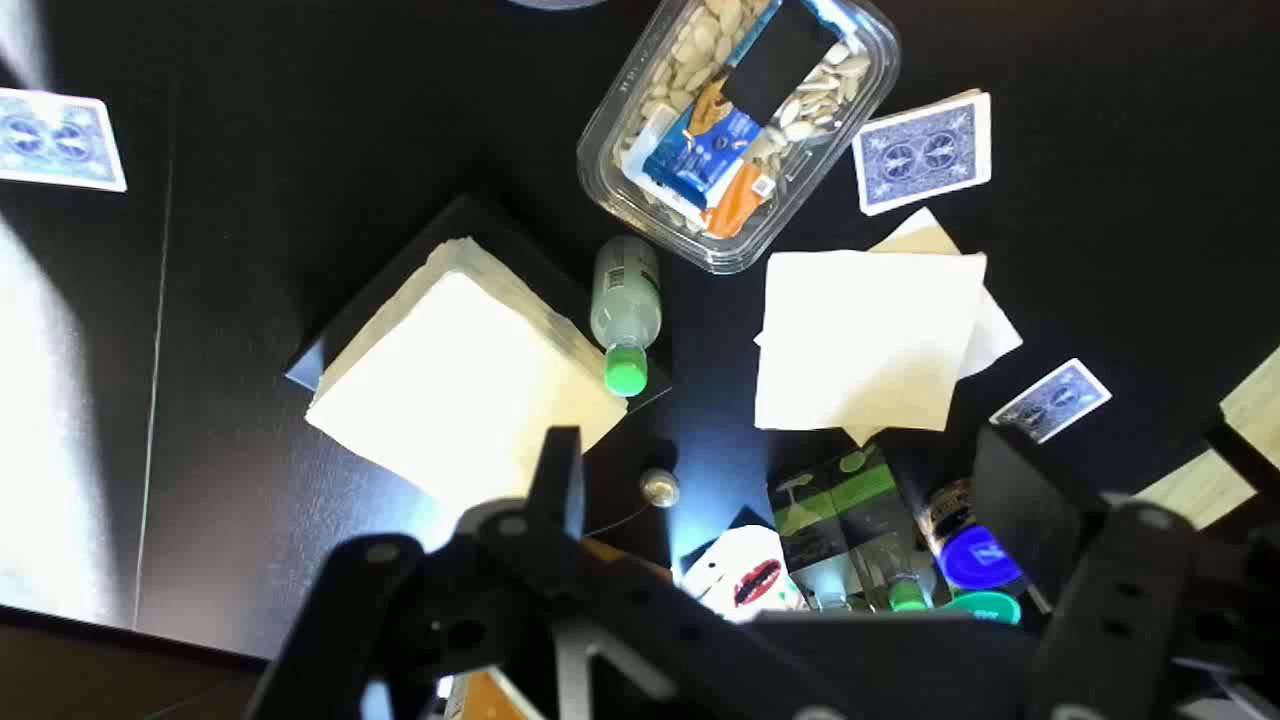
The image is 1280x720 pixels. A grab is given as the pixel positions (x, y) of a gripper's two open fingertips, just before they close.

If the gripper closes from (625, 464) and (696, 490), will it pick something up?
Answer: Yes

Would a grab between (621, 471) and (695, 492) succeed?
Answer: Yes

